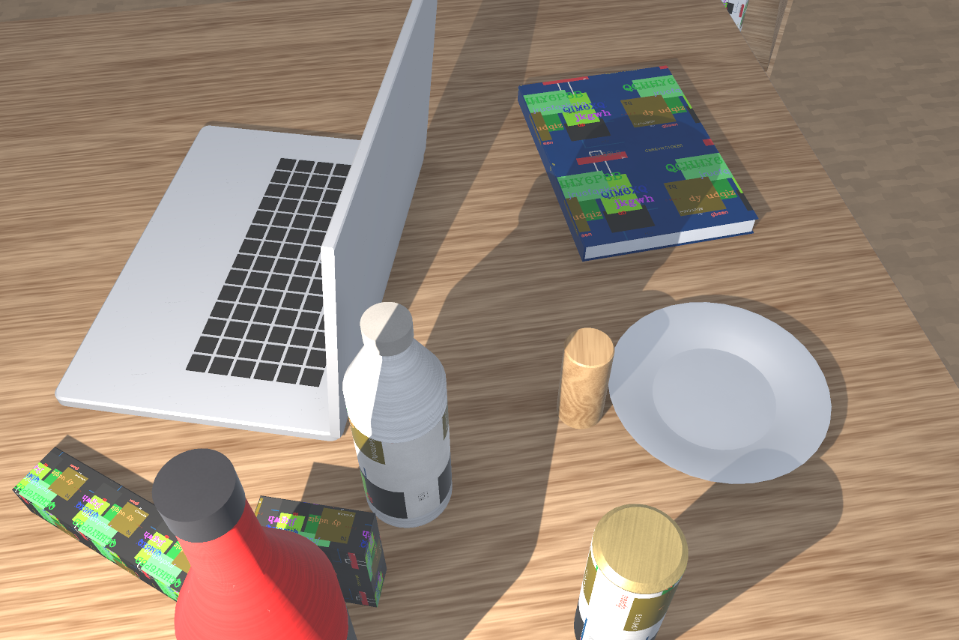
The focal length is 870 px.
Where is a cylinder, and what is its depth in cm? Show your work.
Location: (584, 377)
Edge pixels: (560, 374), (607, 382)
Size in pixels = sqrt((607 - 560)**2 + (382 - 374)**2) = 48 px
Physical size ~ 3.5 cm
Depth = focal length * physical size / size in pixels = 870 * 3.5 / 48 = 63.4 cm
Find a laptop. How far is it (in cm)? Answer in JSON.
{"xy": [255, 269], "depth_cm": 77.5}
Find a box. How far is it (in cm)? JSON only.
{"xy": [106, 519], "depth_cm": 59.9}
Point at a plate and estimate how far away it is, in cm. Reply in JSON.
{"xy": [719, 393], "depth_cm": 70.0}
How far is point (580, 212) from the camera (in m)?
0.810
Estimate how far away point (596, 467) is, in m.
0.663
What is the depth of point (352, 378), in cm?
53.0
